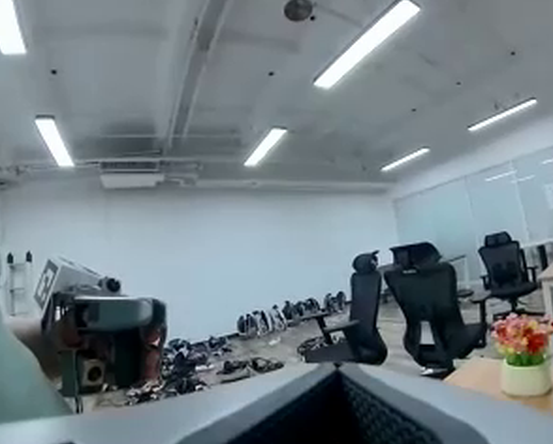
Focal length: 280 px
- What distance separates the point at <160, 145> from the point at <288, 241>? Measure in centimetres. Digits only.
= 298
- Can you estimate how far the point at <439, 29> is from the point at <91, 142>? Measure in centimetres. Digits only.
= 515
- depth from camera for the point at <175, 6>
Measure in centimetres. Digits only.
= 221
